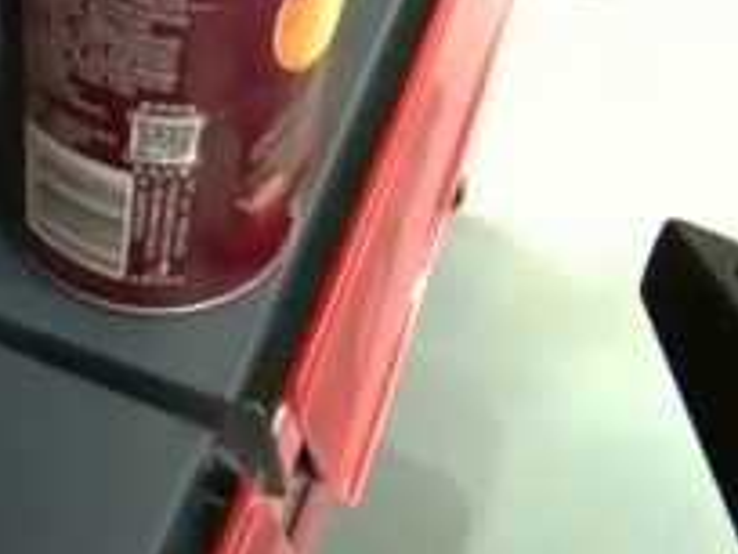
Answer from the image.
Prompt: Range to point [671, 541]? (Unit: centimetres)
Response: 130.9 cm

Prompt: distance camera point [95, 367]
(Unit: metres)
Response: 0.245 m

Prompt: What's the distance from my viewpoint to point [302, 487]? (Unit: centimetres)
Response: 26.0 cm

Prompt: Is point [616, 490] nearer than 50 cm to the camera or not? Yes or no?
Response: No

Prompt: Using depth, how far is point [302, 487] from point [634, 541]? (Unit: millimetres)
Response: 1098 mm

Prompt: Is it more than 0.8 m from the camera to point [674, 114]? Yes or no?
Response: Yes

